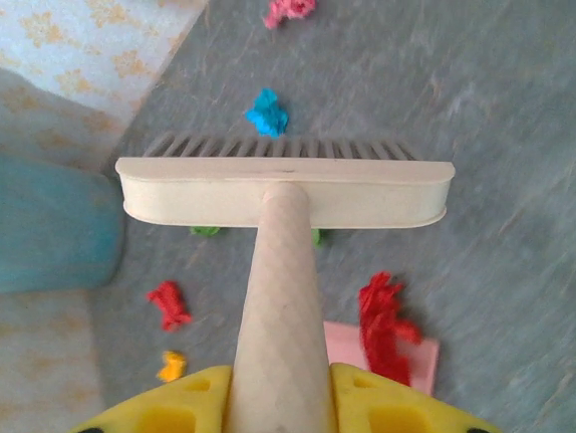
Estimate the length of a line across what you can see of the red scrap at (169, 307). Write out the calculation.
Physical size ≈ 6.3 cm
Edges: (159, 286), (179, 326)
Apparent size = √((179 − 159)² + (326 − 286)²) = 45 px
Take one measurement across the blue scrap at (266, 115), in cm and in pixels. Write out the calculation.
Physical size ≈ 3.2 cm
Edges: (255, 125), (278, 106)
Apparent size = √((278 − 255)² + (125 − 106)²) = 30 px
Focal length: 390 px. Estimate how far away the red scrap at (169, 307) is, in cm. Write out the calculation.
Depth = focal length × physical size / apparent size = 390 × 6.3 / 45 = 54.6 cm
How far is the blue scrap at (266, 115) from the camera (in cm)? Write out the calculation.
Depth = focal length × physical size / apparent size = 390 × 3.2 / 30 = 41.6 cm
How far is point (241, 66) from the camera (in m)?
0.482
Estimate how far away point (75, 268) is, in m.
0.639
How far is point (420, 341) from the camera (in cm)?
30.1
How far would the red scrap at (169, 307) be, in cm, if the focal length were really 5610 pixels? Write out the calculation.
Depth = focal length × physical size / apparent size = 5610 × 6.3 / 45 = 785.4 cm
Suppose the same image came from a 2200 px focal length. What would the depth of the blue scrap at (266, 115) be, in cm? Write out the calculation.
Depth = focal length × physical size / apparent size = 2200 × 3.2 / 30 = 234.7 cm
